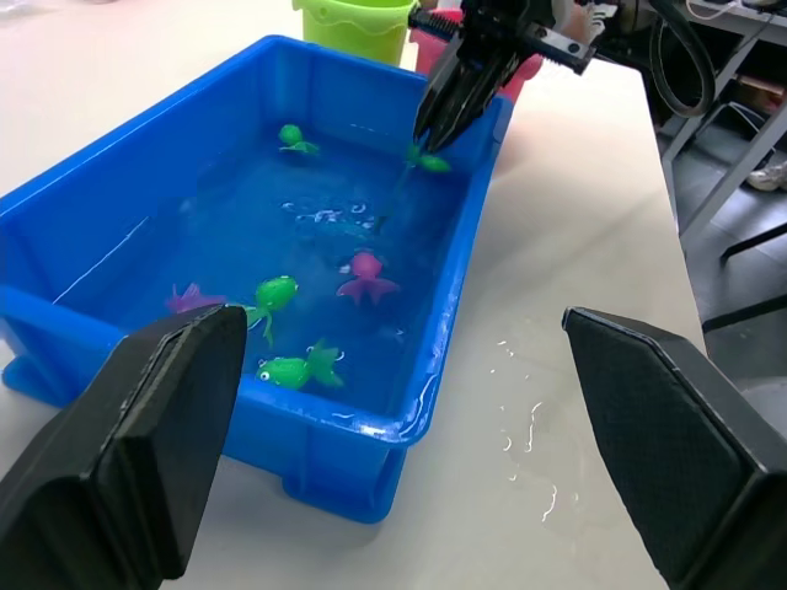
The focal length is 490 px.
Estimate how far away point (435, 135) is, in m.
0.30
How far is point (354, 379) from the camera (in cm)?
23.2
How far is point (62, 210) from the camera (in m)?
0.21
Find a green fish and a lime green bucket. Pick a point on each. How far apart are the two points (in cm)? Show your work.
Green fish: at (290, 374), depth ≈ 21.7 cm
Lime green bucket: at (367, 30), depth ≈ 40.3 cm
Gap across the image ≈ 25.9 cm
Depth gap = 40.3 − 21.7 = 18.6 cm
Straight-line distance = √(gap across the image² + depth gap²) = √(25.9² + 18.6²) = 31.9 cm
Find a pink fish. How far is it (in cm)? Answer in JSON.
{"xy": [364, 264], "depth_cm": 28.1}
